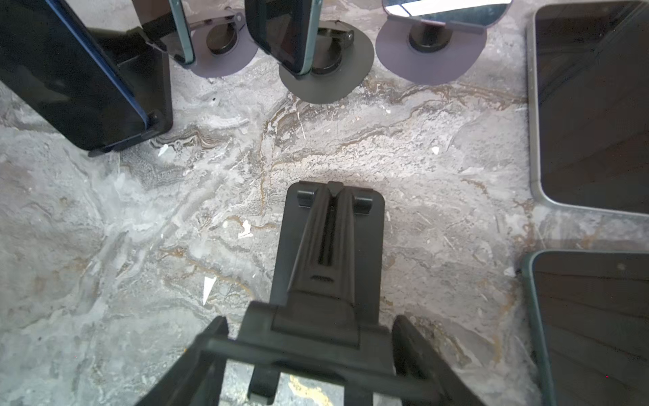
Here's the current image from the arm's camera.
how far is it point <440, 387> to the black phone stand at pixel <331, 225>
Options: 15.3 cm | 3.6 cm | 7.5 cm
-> 7.5 cm
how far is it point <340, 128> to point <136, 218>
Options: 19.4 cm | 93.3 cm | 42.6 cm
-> 19.4 cm
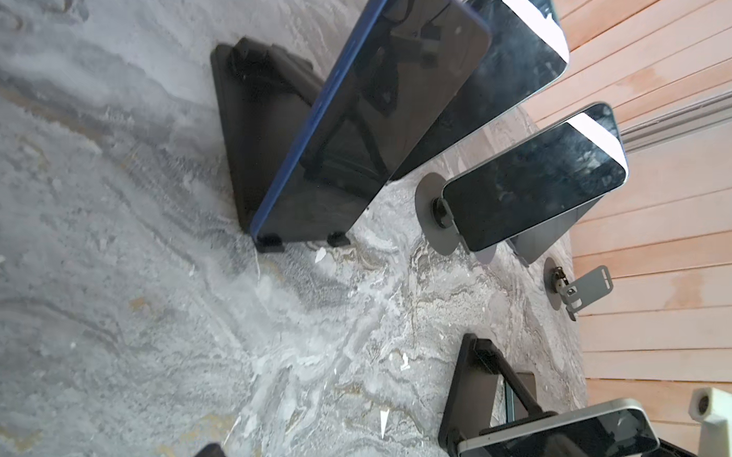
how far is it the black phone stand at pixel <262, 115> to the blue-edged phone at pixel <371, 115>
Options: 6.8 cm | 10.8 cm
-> 10.8 cm
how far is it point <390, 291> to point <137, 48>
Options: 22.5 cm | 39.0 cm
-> 22.5 cm
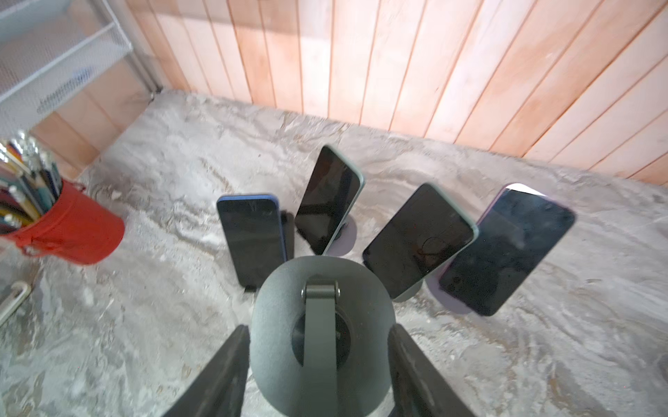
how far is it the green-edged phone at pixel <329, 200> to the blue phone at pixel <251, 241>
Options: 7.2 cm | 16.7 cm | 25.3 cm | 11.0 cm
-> 11.0 cm
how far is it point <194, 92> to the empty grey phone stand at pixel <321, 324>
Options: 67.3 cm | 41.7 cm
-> 67.3 cm
